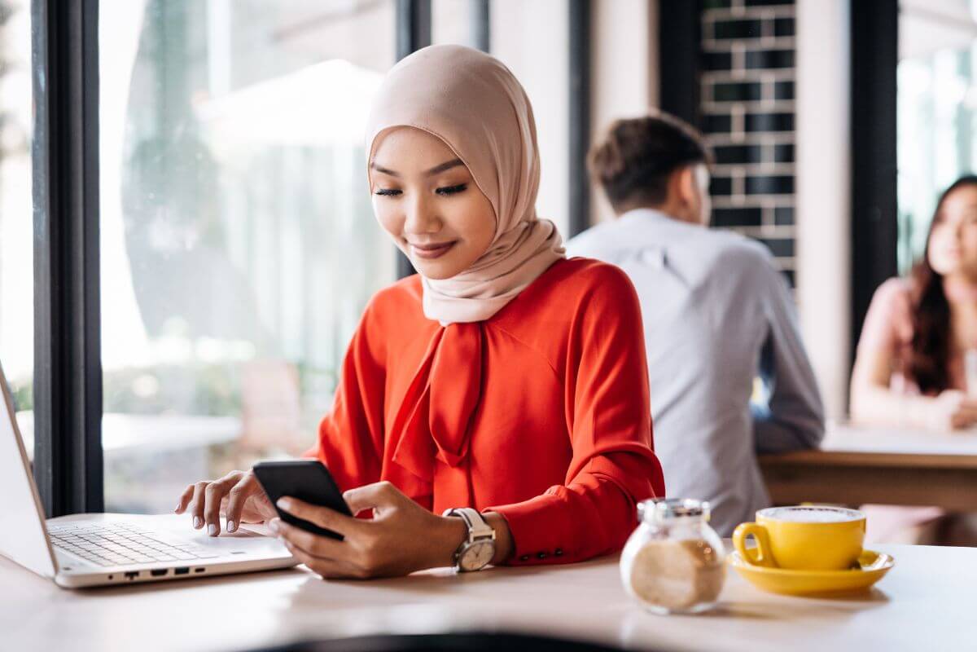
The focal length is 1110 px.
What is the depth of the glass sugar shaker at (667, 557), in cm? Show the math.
Endpoints: (673, 499), (673, 613)
Real size ≈ 9.3 cm
Apparent size = 613 - 499 = 114 px
Depth = focal length * real size / apparent size = 1110 * 9.3 / 114 = 90.6 cm
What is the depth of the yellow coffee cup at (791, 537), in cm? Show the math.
Endpoints: (732, 537), (865, 537)
Real size ≈ 12.0 cm
Apparent size = 865 - 732 = 133 px
Depth = focal length * real size / apparent size = 1110 * 12.0 / 133 = 100.2 cm
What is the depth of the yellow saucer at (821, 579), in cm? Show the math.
Endpoints: (730, 566), (894, 565)
Real size ≈ 14.4 cm
Apparent size = sqrt((894 - 730)^2 + (566 - 565)^2) = 164 px
Depth = focal length * real size / apparent size = 1110 * 14.4 / 164 = 97.5 cm
